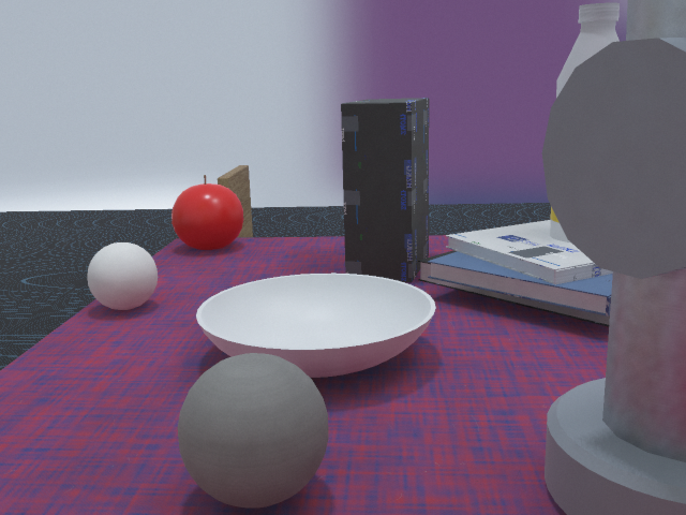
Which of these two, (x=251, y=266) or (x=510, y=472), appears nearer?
(x=510, y=472)

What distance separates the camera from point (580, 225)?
27.8cm

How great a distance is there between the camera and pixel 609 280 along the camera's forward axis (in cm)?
51.8

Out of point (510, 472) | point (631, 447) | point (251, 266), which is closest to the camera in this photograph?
point (631, 447)

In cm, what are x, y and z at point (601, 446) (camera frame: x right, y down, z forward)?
(10.5, 7.7, 28.7)

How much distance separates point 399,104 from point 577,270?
0.207 metres

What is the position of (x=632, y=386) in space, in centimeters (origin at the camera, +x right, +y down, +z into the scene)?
(11.6, 5.2, 28.4)

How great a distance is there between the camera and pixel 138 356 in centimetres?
48.7

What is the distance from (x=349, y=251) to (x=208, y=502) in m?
0.361

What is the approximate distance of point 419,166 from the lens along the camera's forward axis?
657mm

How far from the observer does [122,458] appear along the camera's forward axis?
0.354 meters

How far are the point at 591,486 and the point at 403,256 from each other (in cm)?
37.3

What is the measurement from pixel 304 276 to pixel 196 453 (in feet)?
0.883

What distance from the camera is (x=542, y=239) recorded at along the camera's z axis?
23.65 inches

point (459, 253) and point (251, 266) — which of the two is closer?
point (459, 253)

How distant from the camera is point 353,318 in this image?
20.66 inches

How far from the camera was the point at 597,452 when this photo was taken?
11.16 inches

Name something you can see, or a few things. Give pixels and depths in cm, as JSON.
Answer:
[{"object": "ball", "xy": [122, 276], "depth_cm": 55.8}, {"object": "bowl", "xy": [318, 320], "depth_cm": 52.8}, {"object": "box", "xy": [386, 187], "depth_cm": 62.7}]
